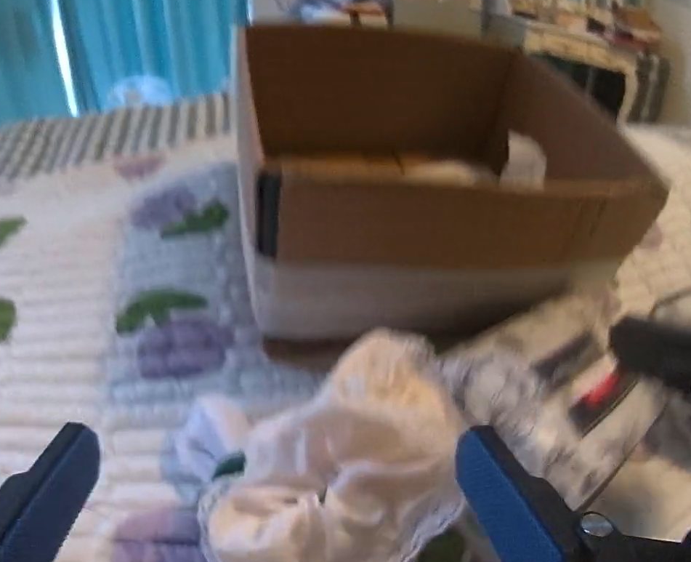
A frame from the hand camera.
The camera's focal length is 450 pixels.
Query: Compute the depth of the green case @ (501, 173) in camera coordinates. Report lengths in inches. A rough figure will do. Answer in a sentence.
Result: I can't spot any green case.
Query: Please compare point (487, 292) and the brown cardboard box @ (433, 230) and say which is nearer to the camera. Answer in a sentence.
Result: Between point (487, 292) and the brown cardboard box @ (433, 230), the one more in the foreground is the brown cardboard box @ (433, 230).
